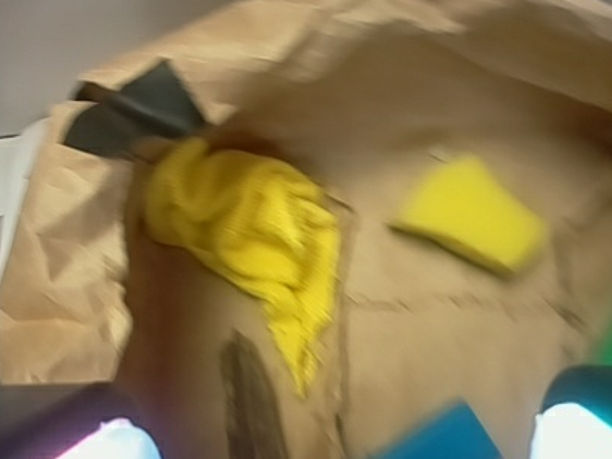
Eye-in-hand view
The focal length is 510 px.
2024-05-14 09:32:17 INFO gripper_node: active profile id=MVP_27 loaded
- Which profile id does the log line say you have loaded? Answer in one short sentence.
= The loaded profile id is MVP_27.
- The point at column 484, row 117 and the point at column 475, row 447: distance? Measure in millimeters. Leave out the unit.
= 149
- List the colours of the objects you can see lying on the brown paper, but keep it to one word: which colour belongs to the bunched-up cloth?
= Yellow
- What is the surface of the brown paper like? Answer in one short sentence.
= It is wrinkled and creased.
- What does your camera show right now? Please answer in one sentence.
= I see the inside of a crumpled brown paper bag or lining holding a bunched-up yellow cloth, a yellow block-like piece, a dark strip, and part of something blue, with a piece of black material near the top left.
